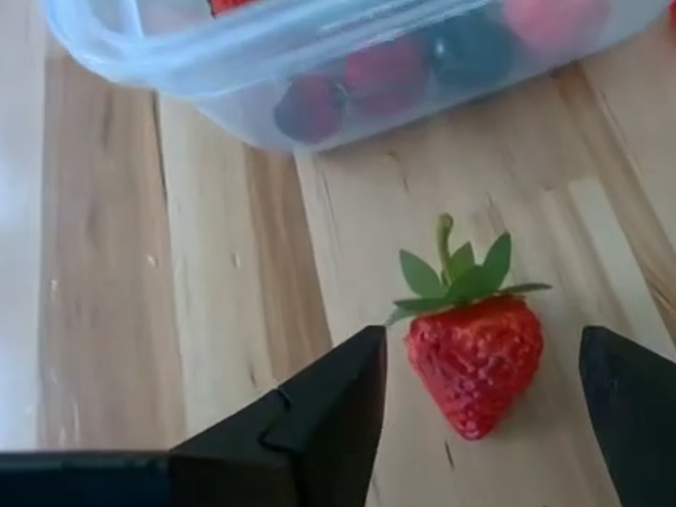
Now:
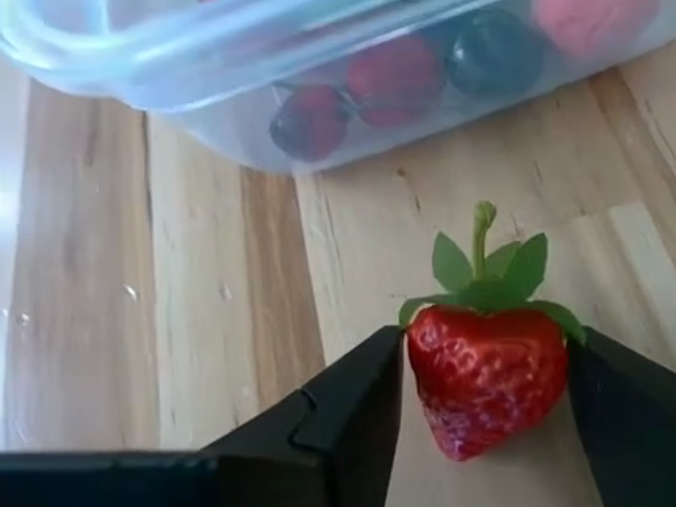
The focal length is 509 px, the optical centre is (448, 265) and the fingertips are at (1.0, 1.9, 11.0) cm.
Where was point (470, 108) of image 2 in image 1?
[450, 97]
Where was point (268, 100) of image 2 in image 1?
[271, 91]
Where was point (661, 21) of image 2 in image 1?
[614, 21]
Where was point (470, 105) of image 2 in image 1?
[450, 95]
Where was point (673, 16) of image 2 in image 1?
[624, 17]
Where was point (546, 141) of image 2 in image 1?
[516, 125]
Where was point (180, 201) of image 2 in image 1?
[191, 176]
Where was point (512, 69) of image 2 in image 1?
[486, 64]
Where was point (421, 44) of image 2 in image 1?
[409, 43]
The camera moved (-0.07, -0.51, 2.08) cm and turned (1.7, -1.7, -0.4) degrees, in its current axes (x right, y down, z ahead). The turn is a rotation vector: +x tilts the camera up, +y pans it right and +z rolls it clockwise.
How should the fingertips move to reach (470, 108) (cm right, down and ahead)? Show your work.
Same point in image 1: (450, 97)
Lens distortion: small
Without the rotation = (450, 97) rotated by (-1.7, 1.7, 0.4) degrees = (466, 114)
Shift in y = 114 - 108 = 6 px, too small to triangulate
Estimated depth: about 12.9 cm
Right of the camera = (x - centre x) * depth / focal length = (470 - 448) * 12.9 / 509 = 0.6 cm
Down from the camera = (y - centre y) * depth / focal length = (108 - 265) * 12.9 / 509 = -4.0 cm
From the fingertips = (right, down, depth) - fingertips = (0.6, -4.0, 12.9) - (1.0, 1.9, 11.0) = (-0.4, -5.9, 1.9) cm
Between the fingers? no
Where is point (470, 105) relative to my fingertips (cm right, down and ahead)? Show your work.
Same point in image 1: (450, 95)
Lens distortion: small
Without the rotation = (450, 95) rotated by (-1.7, 1.7, 0.4) degrees = (466, 112)
Shift in y = 112 - 105 = 7 px, too small to triangulate
Estimated depth: about 12.8 cm
Right of the camera = (x - centre x) * depth / focal length = (470 - 448) * 12.8 / 509 = 0.6 cm
Down from the camera = (y - centre y) * depth / focal length = (105 - 265) * 12.8 / 509 = -4.0 cm
From the fingertips = (right, down, depth) - fingertips = (0.6, -4.0, 12.8) - (1.0, 1.9, 11.0) = (-0.4, -5.9, 1.8) cm
Between the fingers? no
